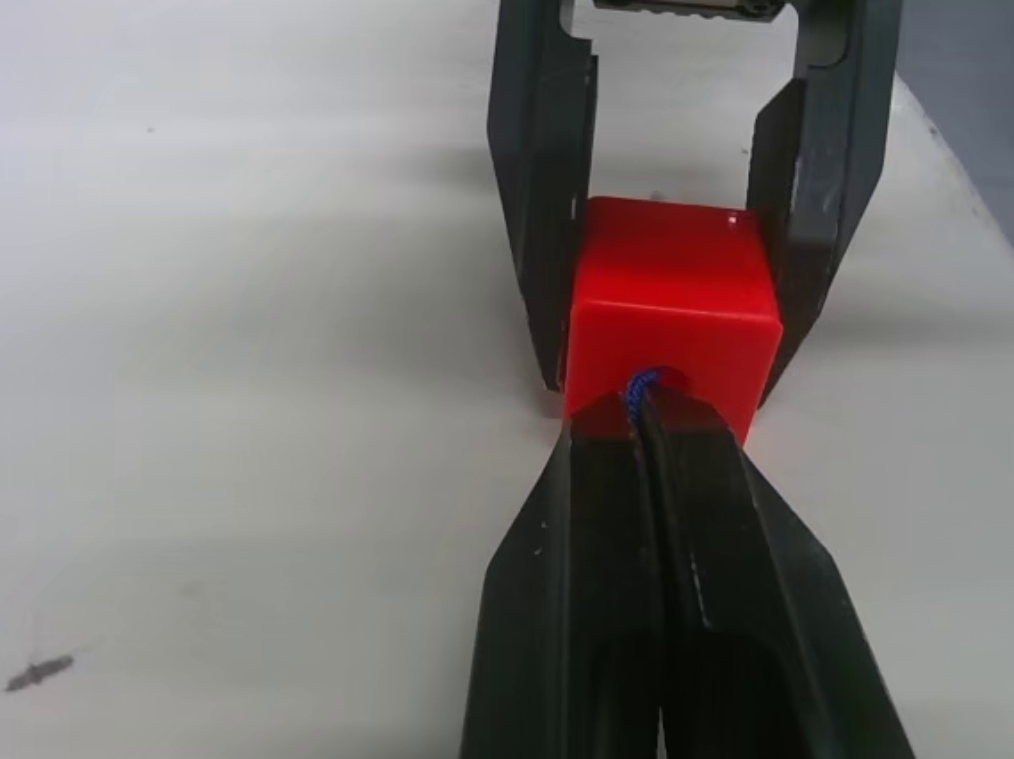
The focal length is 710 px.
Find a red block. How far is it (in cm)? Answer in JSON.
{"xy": [674, 294], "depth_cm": 10.1}
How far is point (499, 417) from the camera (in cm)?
12.2
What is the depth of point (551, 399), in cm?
12.5
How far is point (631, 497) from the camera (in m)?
0.069
